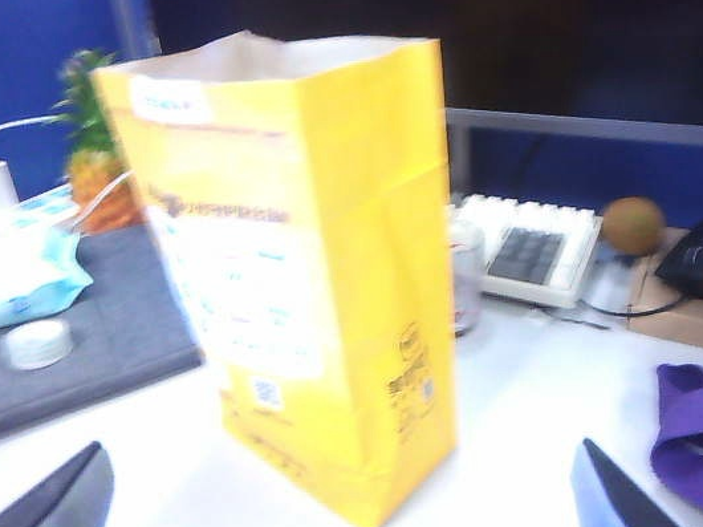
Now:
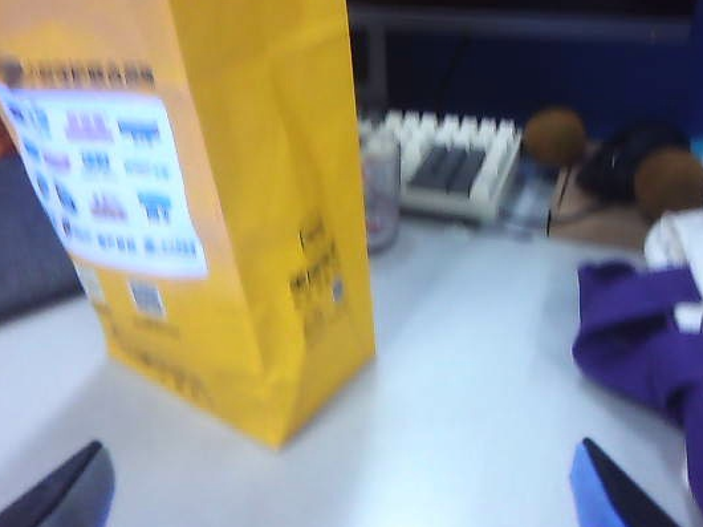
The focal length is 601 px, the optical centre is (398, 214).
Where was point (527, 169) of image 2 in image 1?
[605, 255]
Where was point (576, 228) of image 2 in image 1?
[654, 320]
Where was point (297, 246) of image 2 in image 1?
[396, 352]
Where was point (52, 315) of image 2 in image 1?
[171, 383]
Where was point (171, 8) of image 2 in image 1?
[312, 174]
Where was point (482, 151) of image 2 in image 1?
[560, 239]
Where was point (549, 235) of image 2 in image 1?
[628, 326]
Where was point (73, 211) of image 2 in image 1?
[211, 315]
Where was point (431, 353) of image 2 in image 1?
[511, 446]
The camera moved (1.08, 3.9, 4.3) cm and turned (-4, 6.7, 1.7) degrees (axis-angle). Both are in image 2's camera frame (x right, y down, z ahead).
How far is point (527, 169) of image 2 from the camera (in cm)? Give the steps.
Match in image 1: (605, 255)
Lens distortion: small
Corrected for the turn = (605, 255) rotated by (4, -6.7, -1.7) degrees = (529, 207)
Shift in y = 207 - 169 = 38 px
Pixels from centre = 207 - 214 = -7 px
Depth = (focal length * move down - pixels from centre * move ahead) / shift = (601 * 3.9 - (-7) * 4.3) / 38 = (2343.9 - (-30.1)) / 38 = 2374 / 38 = 62.5 cm
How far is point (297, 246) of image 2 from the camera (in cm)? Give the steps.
Match in image 1: (396, 352)
Lens distortion: small
Corrected for the turn = (396, 352) rotated by (4, -6.7, -1.7) degrees = (329, 310)
Shift in y = 310 - 246 = 64 px
Pixels from centre = 310 - 214 = 96 px
Depth = (focal length * move down - pixels from centre * move ahead) / shift = (601 * 3.9 - 96 * 4.3) / 64 = (2343.9 - 412.8) / 64 = 1931.1 / 64 = 30.2 cm
